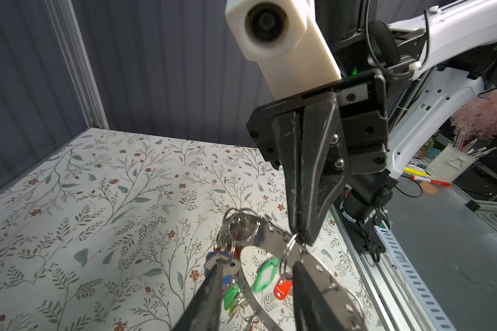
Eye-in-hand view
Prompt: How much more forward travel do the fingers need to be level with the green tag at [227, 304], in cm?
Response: 3.3cm.

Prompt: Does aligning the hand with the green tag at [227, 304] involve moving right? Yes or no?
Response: No.

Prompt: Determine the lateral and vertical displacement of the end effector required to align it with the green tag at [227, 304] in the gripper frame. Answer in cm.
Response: Left: 2.4cm, down: 8.4cm.

